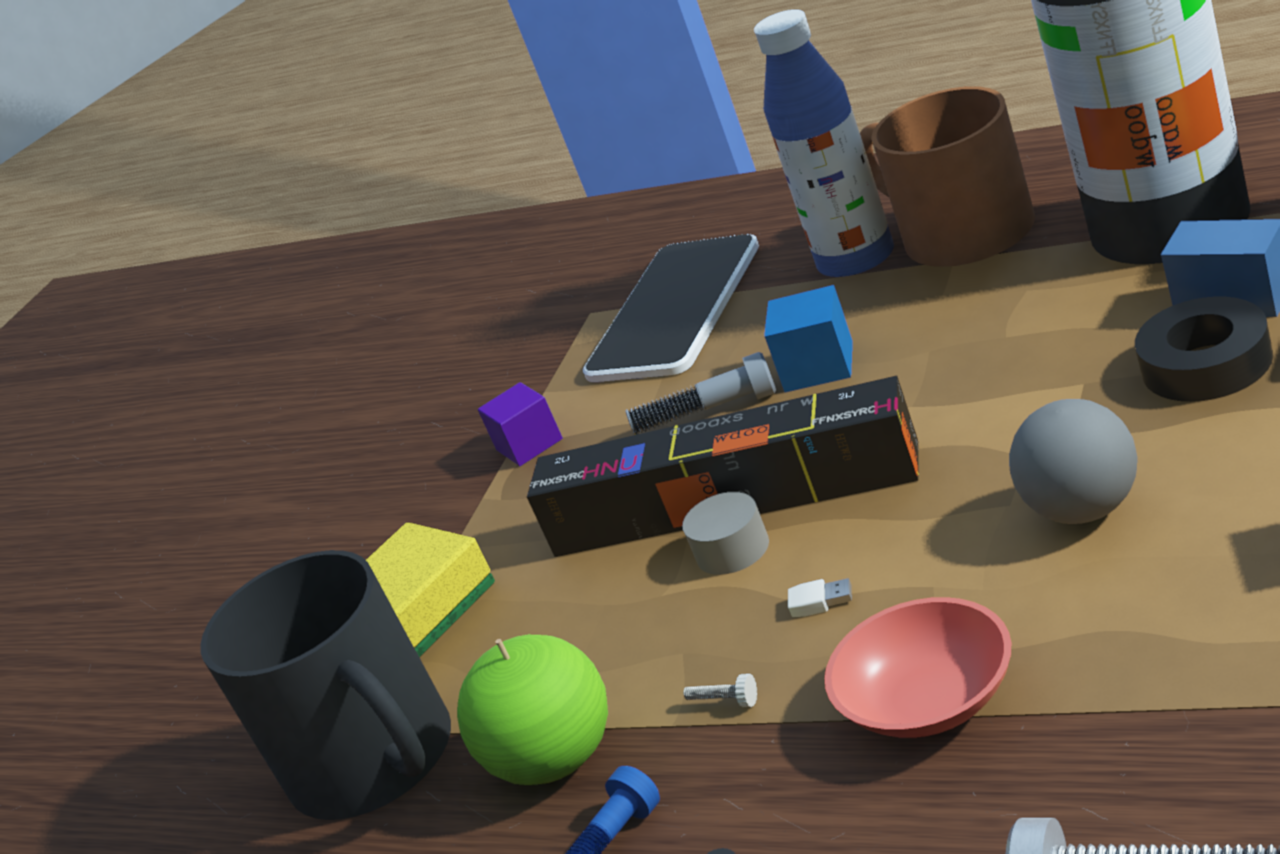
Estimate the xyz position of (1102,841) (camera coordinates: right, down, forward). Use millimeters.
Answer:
(173, 155, 682)

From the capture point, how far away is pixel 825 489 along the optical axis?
91.6cm

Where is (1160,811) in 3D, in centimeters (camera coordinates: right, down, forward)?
(19.5, 14.4, 68.4)

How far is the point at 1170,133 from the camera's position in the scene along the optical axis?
95.2 cm

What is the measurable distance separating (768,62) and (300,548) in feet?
1.282

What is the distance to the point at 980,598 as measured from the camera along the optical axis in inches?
32.21

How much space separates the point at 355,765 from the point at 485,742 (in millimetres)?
77

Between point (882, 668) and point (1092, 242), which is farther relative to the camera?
point (1092, 242)

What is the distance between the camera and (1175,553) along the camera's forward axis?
798 millimetres

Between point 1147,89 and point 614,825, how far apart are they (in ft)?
1.541

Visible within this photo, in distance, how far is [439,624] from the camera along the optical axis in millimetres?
937

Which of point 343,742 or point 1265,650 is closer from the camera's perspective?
point 1265,650

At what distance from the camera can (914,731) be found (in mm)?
736

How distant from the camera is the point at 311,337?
1.302 meters

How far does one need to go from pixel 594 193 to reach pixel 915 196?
61.72 inches

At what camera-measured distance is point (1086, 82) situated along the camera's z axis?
95.0 cm

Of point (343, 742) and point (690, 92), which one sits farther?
point (690, 92)
